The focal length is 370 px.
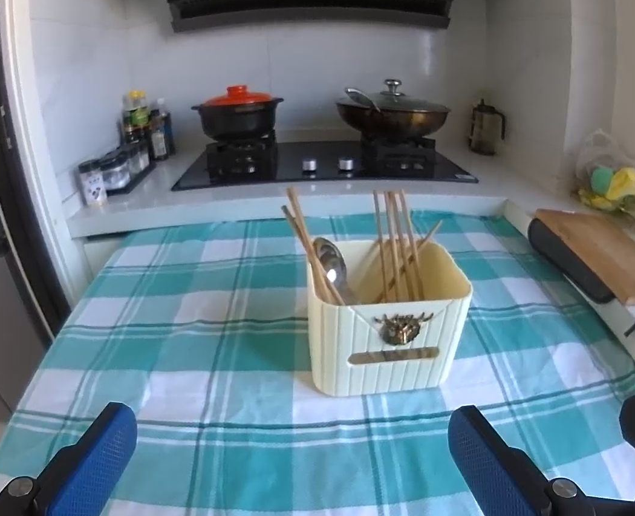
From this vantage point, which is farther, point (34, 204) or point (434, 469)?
point (34, 204)

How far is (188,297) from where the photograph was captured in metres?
0.55

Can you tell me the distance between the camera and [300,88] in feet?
3.88

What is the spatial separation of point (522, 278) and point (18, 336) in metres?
1.26

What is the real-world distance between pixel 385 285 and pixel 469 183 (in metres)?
0.57

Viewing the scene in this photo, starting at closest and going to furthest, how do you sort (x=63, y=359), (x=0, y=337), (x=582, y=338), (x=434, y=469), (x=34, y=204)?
1. (x=434, y=469)
2. (x=63, y=359)
3. (x=582, y=338)
4. (x=34, y=204)
5. (x=0, y=337)

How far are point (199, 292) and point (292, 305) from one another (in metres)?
0.15

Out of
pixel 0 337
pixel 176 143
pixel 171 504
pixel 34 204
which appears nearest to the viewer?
pixel 171 504

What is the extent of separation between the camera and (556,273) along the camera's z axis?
61.3cm

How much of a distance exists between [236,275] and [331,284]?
0.25 meters

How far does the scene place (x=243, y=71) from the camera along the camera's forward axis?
1.14 metres

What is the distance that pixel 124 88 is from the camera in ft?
3.41

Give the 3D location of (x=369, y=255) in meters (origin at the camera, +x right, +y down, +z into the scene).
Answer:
(0.062, -0.003, 0.443)

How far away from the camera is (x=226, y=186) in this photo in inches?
32.69

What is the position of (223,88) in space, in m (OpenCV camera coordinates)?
(-0.307, -0.588, 1.155)

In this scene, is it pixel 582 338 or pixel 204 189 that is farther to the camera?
pixel 204 189

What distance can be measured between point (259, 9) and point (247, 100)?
0.37 m

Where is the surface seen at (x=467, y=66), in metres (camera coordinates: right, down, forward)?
(0.551, -0.708, 1.157)

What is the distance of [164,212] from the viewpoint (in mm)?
753

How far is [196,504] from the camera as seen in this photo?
26.8 cm

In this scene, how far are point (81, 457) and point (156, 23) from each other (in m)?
1.36

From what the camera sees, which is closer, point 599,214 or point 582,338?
point 582,338

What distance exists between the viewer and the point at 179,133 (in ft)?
3.95
